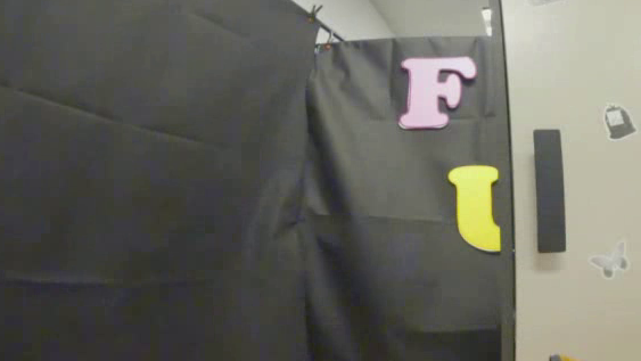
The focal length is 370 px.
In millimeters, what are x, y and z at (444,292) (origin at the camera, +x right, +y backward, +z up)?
(344, -980, -378)

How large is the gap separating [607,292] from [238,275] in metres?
0.899

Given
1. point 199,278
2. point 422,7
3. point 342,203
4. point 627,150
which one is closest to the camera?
point 627,150

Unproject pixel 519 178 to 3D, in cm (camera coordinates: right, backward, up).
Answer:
(23.3, -38.2, 0.2)

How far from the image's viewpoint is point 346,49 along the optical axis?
145.1 centimetres

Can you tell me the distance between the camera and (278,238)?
115.0 centimetres

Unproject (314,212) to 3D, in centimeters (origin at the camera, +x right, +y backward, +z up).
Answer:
(-2.2, -122.8, -12.0)

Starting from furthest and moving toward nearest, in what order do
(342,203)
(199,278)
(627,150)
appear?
(342,203) → (199,278) → (627,150)

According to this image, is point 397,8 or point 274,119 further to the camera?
point 397,8

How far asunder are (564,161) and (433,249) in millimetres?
719

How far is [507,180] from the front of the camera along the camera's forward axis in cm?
38.9

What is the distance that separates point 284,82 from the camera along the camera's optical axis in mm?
1299

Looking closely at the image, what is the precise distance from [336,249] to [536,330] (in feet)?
2.695

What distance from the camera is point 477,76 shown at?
1.224 m

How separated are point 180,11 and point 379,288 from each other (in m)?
1.103

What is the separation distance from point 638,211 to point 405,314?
830 mm

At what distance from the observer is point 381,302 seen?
3.438 ft

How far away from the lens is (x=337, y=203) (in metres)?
1.218

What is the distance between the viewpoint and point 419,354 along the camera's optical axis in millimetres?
977

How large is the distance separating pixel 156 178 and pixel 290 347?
0.687 m

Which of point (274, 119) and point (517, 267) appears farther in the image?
point (274, 119)

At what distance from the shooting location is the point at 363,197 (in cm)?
119.7
